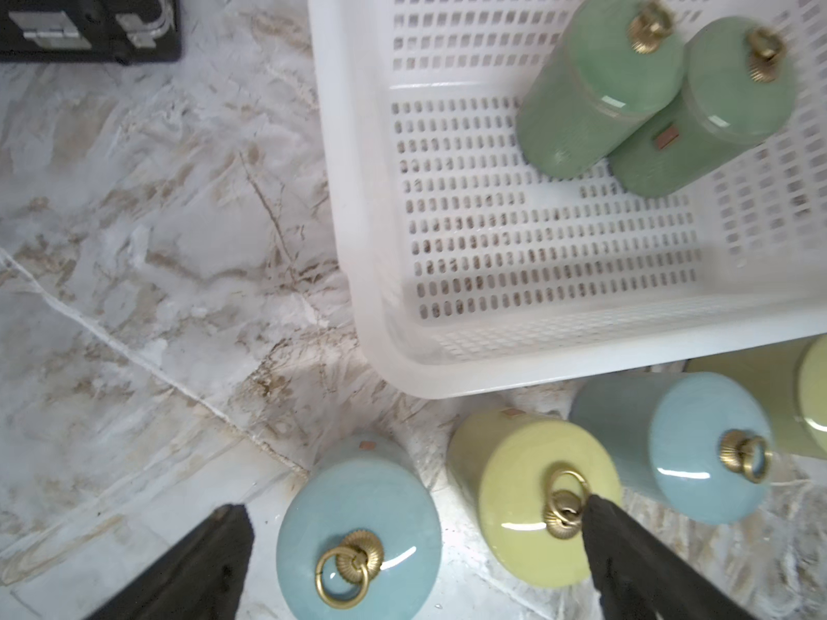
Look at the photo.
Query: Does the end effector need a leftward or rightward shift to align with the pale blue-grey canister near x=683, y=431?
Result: right
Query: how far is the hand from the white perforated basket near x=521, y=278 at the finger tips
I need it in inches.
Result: approx. 9 in
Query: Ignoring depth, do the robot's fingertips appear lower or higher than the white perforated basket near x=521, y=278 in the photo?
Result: lower
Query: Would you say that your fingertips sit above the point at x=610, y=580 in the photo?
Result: yes
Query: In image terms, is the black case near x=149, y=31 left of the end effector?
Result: yes
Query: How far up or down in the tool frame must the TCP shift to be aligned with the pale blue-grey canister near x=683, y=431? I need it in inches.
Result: down 2 in
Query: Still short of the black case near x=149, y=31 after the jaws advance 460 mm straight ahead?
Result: no
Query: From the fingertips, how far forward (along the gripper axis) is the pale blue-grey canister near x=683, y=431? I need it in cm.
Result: approx. 8 cm
